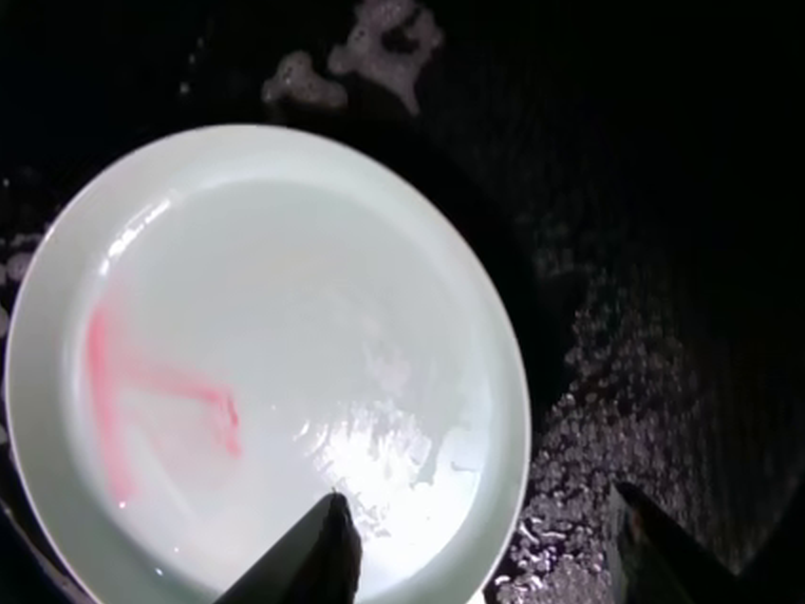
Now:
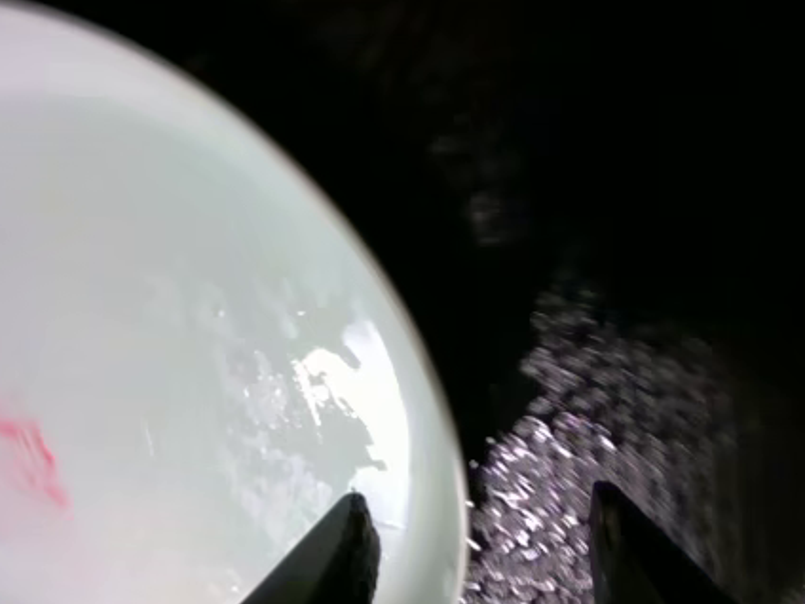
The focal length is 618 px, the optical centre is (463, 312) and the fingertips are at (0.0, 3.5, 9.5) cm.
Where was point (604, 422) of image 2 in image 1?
[617, 397]
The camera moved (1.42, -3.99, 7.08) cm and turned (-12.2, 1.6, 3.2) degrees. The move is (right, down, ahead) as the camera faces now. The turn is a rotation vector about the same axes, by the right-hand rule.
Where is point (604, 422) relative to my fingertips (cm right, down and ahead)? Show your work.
In image 1: (617, 397)
Lens distortion: small
Without the rotation = (617, 397) rotated by (12.2, -1.6, -3.2) degrees = (599, 257)
Disparity in y = 257 - 422 = -165 px
Pixels from centre = 257 - 312 = -55 px
Depth = (focal length * move down - pixels from centre * move ahead) / disparity = (618 * (-3.99) - (-55) * 7.08) / (-165) = (-2465.82 - (-389.4)) / (-165) = -2076.42 / (-165) = 12.6 cm
Right of the camera = (x - centre x) * depth / focal length = (604 - 463) * 12.6 / 618 = 2.9 cm
Down from the camera = (y - centre y) * depth / focal length = (422 - 312) * 12.6 / 618 = 2.2 cm
From the fingertips = (right, down, depth) - fingertips = (2.9, 2.2, 12.6) - (0.0, 3.5, 9.5) = (2.9, -1.3, 3.1) cm
If I closed now, would that point be between the fingertips? no
